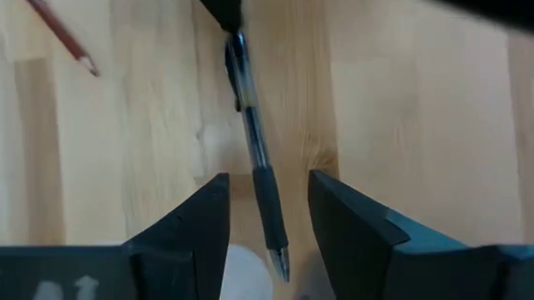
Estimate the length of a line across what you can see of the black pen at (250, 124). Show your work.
True span ≈ 14.6 cm
Endpoints: (231, 34), (285, 281)
Span in the image = √((285 − 231)² + (281 − 34)²) = 253 px
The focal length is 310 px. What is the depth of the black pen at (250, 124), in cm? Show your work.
Distance = focal length × true span ÷ span in the image = 310 × 14.6 ÷ 253 = 17.9 cm
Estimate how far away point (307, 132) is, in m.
0.175
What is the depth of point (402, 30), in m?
0.166
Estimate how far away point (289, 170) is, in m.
0.177
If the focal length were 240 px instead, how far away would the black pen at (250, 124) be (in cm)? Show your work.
Distance = focal length × true span ÷ span in the image = 240 × 14.6 ÷ 253 = 13.8 cm
